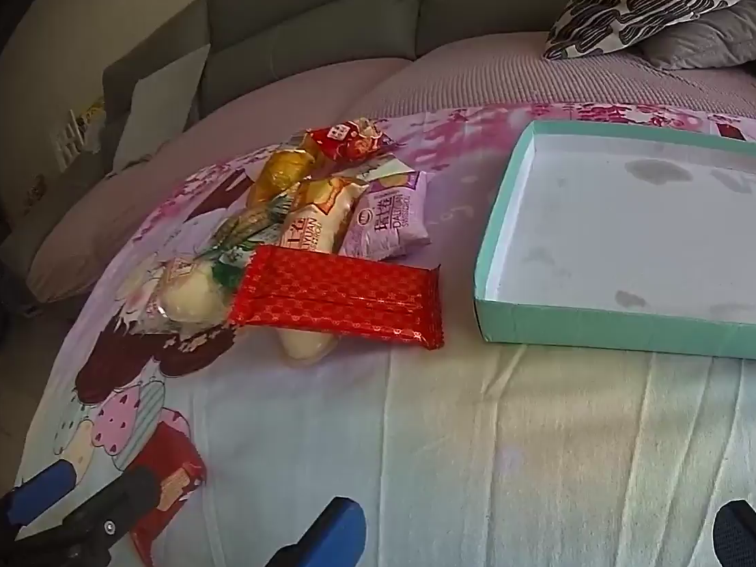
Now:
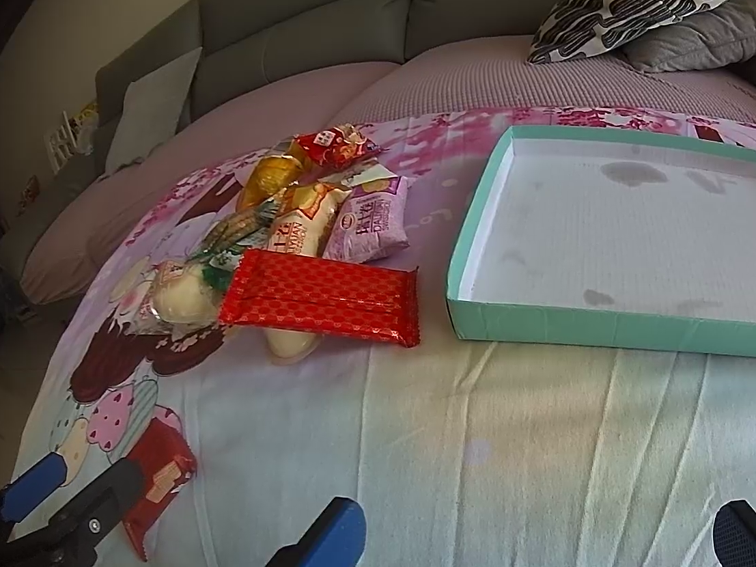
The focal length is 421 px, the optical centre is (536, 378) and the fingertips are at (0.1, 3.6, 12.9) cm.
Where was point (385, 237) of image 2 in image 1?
[405, 233]
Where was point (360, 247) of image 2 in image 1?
[378, 244]
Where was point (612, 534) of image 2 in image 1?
[650, 548]
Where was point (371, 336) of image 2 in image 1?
[392, 337]
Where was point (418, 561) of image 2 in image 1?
out of view
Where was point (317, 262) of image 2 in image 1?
[334, 259]
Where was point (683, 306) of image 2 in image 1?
[716, 309]
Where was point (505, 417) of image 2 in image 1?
[536, 425]
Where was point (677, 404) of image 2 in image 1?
[714, 412]
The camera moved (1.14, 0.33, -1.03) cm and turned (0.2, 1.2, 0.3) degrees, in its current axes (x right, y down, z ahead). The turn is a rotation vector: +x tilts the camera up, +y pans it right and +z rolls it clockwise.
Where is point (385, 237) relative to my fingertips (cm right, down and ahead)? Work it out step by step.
In image 1: (405, 233)
Lens distortion: too large to triangulate
Depth by eye ~ 25.8 cm
Right of the camera ~ -10.1 cm
Down from the camera ~ -9.5 cm
From the fingertips = (right, down, depth) - fingertips = (-10.1, -9.5, 25.8) - (0.1, 3.6, 12.9) = (-10.2, -13.1, 12.9) cm
Is that point where the fingertips would close? no
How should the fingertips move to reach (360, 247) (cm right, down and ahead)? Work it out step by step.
In image 1: (378, 244)
Lens distortion: too large to triangulate
Depth by eye ~ 25.8 cm
Right of the camera ~ -12.0 cm
Down from the camera ~ -8.9 cm
From the fingertips = (right, down, depth) - fingertips = (-12.0, -8.9, 25.8) - (0.1, 3.6, 12.9) = (-12.1, -12.5, 12.9) cm
Is that point where the fingertips would close? no
